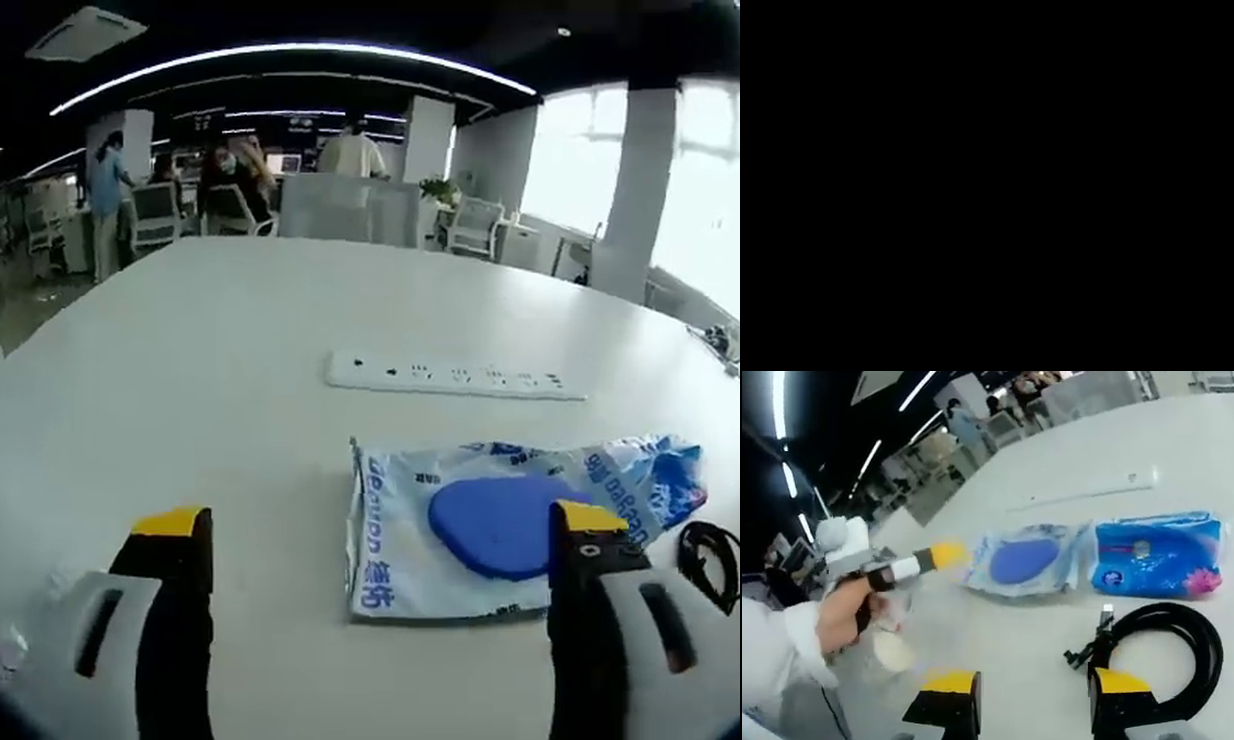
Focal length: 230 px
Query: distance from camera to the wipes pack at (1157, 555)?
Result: 17.9 centimeters.
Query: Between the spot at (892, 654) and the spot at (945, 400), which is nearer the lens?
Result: The spot at (892, 654).
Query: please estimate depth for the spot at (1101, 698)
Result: 6.8 centimeters.
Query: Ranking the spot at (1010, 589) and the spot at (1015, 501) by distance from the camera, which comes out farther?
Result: The spot at (1015, 501).
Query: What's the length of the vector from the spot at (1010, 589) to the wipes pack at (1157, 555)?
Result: 17.6 centimeters.
